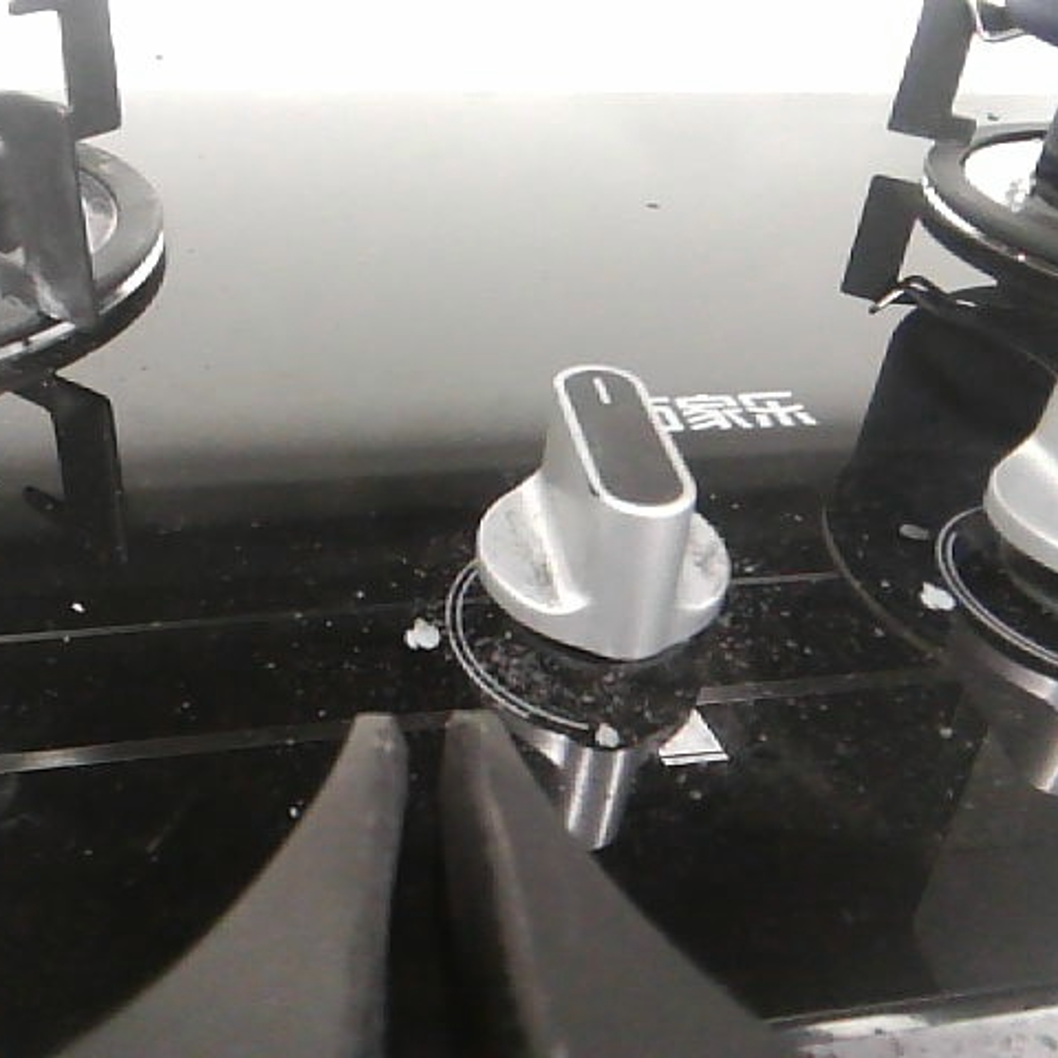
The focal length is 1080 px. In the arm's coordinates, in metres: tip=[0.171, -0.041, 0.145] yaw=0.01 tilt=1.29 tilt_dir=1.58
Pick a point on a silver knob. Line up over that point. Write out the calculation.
Silver knob: pixel (596, 552)
Going straight down, the gripper lands at: (412, 1009)
Error right in the image ≈ 0.028 m
Error up in the image ≈ 0.056 m
Image right, in the arm's axes = (cos(yaw), sin(yaw)) = (cos(0.01), sin(0.01)) = (1.000, 0.010)
Image up, in the arm's axes = (-sin(yaw), cos(yaw)) = (-0.010, 1.000)
Move = error right · image right + error up · image up = 0.028 · (1.000, 0.010) + 0.056 · (-0.010, 1.000) = (0.027, 0.056) m
New position = tip + move = (0.171, -0.041) + (0.027, 0.056) = (0.198, 0.015) m
Distance to move = √(0.027² + 0.056²) = 0.062 m
Already lined up (within 0.02 m)? 0.062 ≥ 0.02, so no
